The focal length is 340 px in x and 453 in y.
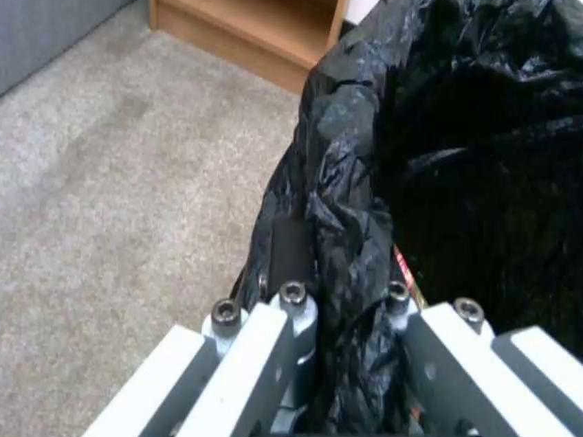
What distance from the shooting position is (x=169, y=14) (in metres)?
0.715

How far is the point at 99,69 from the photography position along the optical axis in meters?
0.603

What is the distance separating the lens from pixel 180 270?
0.426 metres

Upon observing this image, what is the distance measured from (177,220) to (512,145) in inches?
15.58

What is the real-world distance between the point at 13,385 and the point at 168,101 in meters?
0.403

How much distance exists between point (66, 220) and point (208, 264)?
18.1cm

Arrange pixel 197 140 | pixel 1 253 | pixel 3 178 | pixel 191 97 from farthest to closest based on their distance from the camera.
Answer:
pixel 191 97 → pixel 197 140 → pixel 3 178 → pixel 1 253

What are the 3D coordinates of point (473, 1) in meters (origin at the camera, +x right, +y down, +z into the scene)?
(0.089, -0.080, 0.162)

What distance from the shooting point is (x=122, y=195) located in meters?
0.465

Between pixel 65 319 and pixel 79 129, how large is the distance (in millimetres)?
255

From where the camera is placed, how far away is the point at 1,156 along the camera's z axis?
448mm

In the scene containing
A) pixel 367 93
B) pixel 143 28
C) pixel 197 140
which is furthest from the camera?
pixel 143 28

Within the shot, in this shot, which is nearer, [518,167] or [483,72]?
[483,72]

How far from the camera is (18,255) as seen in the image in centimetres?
38.1

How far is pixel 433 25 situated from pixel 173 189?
0.414 m

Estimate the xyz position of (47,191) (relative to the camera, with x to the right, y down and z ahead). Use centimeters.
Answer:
(-31.9, -2.7, 43.8)

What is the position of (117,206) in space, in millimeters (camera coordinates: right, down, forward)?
(-234, -12, 453)

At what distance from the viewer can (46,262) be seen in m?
0.385

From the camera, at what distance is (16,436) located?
0.293 m

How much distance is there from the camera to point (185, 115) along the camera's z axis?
0.596 metres

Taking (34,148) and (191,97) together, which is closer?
(34,148)

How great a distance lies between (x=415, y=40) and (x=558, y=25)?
0.239 feet

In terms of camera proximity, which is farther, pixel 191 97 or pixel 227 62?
pixel 227 62
